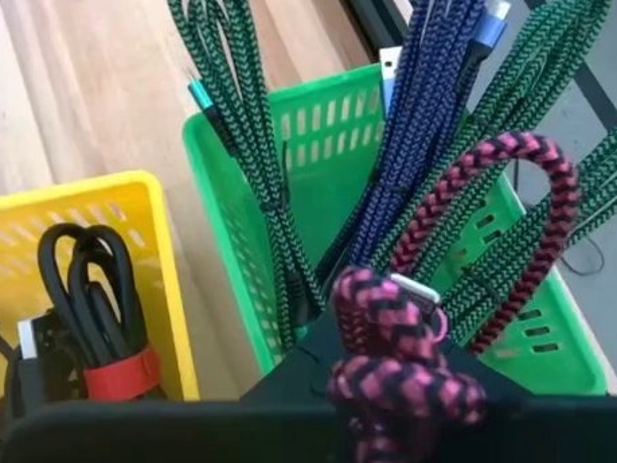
Operator: Need depth of the green bin at <300, 260> from the camera. I need it in cm. Round it. Just the number.
Robot: 16
Operator: What's the camera depth reading for the point at <401, 194> in cm? Round it. Just the number.
Robot: 17
Operator: Estimate the real-world distance between the green bin at <300, 260> and the point at <16, 27>. I need it in cm. Round it. Just the number.
Robot: 21
